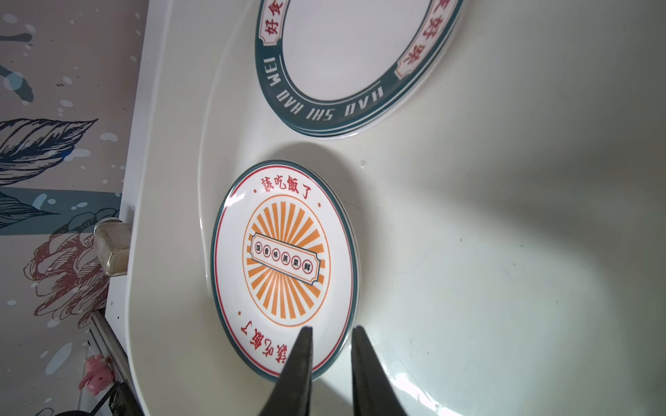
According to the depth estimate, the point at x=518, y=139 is 133 mm from the camera.
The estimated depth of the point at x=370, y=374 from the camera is 69 mm.
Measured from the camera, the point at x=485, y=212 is 141 mm away.
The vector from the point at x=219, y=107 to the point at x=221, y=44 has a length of 53 mm.
